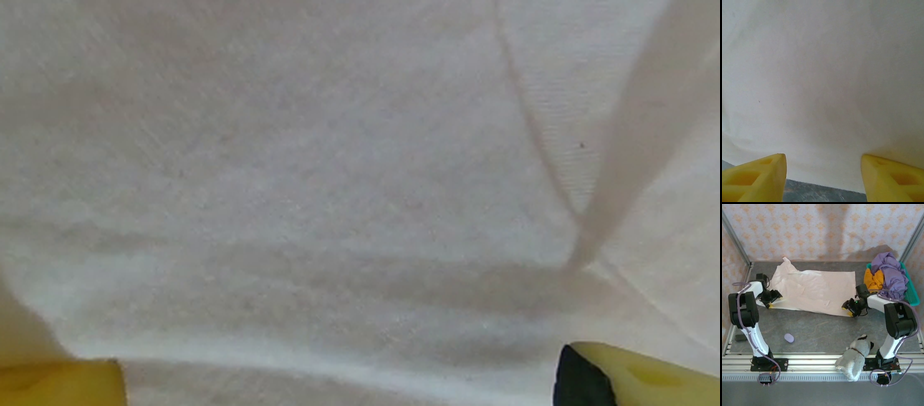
- how to center the jaws on the cloth at (292, 70)? left or right, up or down, how much
Reply in plain English.
- 0.2 inches to the left and 1.8 inches up in the gripper frame.
- what is distance of the cloth at (292, 70) to the camera
Answer in a sentence.
- I'd estimate 3.1 inches.
